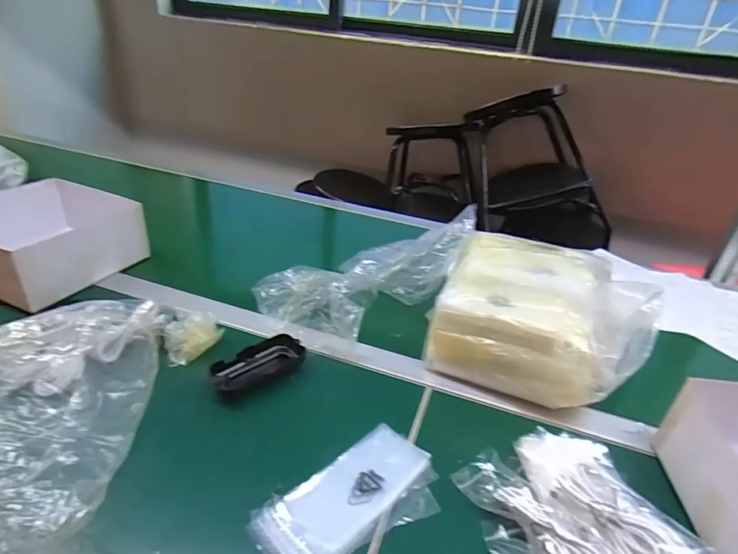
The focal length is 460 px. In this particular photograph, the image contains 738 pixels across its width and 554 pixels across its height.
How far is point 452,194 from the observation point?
1514 mm

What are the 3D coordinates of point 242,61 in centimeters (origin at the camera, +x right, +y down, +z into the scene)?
(-66.6, -113.6, 242.4)

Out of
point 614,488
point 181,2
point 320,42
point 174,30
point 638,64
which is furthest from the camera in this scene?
point 320,42

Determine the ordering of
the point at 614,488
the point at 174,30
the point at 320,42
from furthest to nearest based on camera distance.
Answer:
the point at 320,42
the point at 174,30
the point at 614,488

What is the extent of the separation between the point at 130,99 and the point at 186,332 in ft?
6.514

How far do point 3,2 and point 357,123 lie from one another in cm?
175.8

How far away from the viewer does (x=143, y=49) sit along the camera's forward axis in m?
2.059

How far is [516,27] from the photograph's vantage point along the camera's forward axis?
5.125 ft

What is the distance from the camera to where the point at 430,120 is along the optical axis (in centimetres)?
281.0

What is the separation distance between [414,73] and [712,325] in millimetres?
2338

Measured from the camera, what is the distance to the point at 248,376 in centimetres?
54.0

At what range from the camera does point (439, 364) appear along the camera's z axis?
564mm

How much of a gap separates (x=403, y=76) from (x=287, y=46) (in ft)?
2.207

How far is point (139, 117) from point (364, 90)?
1241 millimetres

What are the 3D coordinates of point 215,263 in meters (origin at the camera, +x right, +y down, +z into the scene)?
(-0.859, -0.075, 2.567)

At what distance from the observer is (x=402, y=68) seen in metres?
2.663

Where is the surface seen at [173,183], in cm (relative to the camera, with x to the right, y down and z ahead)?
(-85.2, -40.8, 200.4)

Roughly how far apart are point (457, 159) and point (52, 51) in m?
1.543

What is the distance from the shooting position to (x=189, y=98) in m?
2.332

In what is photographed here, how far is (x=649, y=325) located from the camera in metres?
0.485

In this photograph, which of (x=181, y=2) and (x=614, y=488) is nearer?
(x=614, y=488)

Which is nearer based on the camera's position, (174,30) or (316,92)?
(174,30)

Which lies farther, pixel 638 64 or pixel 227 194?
pixel 227 194
